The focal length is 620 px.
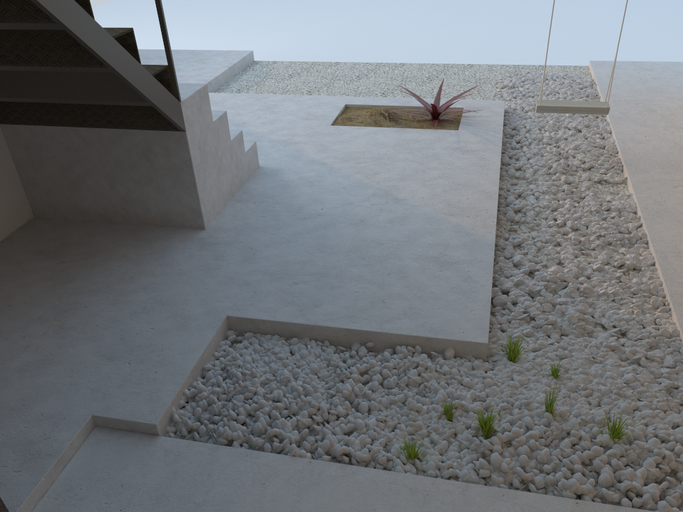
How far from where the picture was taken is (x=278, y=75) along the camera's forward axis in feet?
22.4

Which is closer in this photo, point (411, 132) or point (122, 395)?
point (122, 395)

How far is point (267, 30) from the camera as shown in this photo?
12.0 m

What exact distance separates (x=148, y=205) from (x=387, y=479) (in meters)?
2.27

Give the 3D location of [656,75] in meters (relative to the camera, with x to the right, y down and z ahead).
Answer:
(3.01, -1.72, 6.03)

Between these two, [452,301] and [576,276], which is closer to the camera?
[452,301]

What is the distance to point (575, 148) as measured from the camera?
15.2 ft

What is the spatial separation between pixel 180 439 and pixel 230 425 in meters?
0.21

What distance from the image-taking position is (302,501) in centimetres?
201

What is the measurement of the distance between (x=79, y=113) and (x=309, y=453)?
2283 millimetres

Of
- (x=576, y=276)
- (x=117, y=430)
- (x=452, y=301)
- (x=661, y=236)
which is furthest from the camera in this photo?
(x=661, y=236)

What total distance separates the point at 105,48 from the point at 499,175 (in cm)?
250

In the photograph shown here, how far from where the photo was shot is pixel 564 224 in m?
3.69

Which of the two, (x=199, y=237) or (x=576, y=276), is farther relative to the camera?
(x=199, y=237)

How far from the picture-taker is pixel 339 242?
11.2 feet

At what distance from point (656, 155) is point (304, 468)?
356cm

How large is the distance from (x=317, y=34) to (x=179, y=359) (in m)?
10.0

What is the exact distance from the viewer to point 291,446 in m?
2.20

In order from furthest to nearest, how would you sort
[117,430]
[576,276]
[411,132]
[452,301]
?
[411,132], [576,276], [452,301], [117,430]

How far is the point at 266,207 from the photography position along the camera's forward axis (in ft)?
12.5

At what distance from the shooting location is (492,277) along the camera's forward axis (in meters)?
3.03

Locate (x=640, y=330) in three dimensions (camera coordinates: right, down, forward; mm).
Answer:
(1352, 336, 2747)

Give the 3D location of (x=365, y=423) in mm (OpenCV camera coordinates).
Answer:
(93, 649, 2334)
